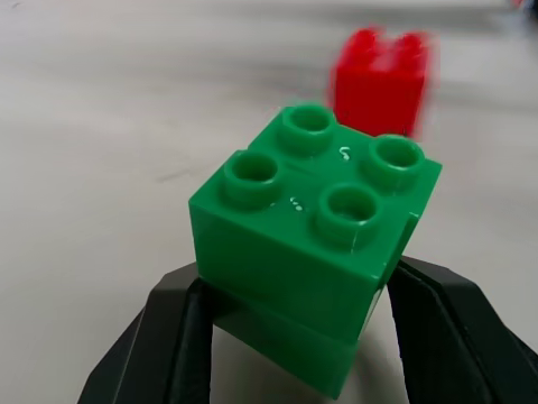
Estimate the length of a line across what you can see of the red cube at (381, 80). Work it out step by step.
Real size ≈ 3.1 cm
Endpoints: (333, 74), (424, 87)
Size in pixels = √((424 − 333)² + (87 − 74)²) = 92 px
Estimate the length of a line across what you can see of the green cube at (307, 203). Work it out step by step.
Real size ≈ 4.7 cm
Endpoints: (244, 340), (343, 126)
Size in pixels = √((343 − 244)² + (340 − 126)²) = 236 px
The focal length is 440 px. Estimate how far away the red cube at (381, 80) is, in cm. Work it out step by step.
Distance = focal length × real size ÷ size in pixels = 440 × 3.1 ÷ 92 = 14.8 cm
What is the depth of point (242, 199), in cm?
7.4
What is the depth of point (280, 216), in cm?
7.4
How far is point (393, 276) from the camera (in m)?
0.092
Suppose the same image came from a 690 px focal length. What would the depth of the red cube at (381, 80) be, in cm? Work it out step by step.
Distance = focal length × real size ÷ size in pixels = 690 × 3.1 ÷ 92 = 23.2 cm
